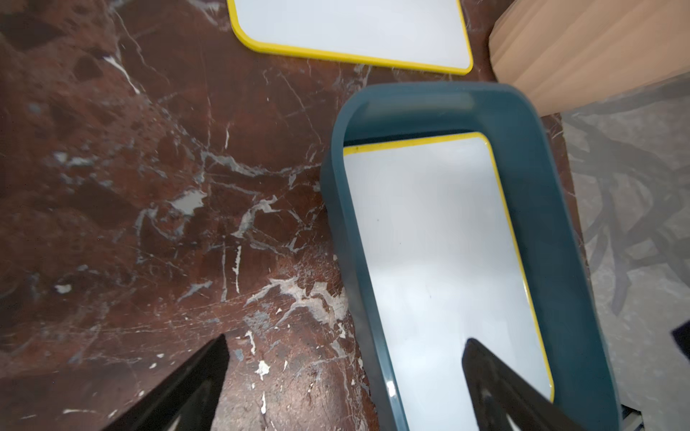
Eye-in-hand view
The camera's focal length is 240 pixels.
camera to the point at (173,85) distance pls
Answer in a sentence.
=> Measured from the camera, the point at (173,85) is 18 cm away.
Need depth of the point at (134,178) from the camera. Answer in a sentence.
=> The distance from the camera to the point at (134,178) is 16 cm.
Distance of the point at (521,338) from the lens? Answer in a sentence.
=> The point at (521,338) appears at a camera distance of 26 cm.
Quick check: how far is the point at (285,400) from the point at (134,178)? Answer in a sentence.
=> The vector from the point at (285,400) to the point at (134,178) has a length of 18 cm.
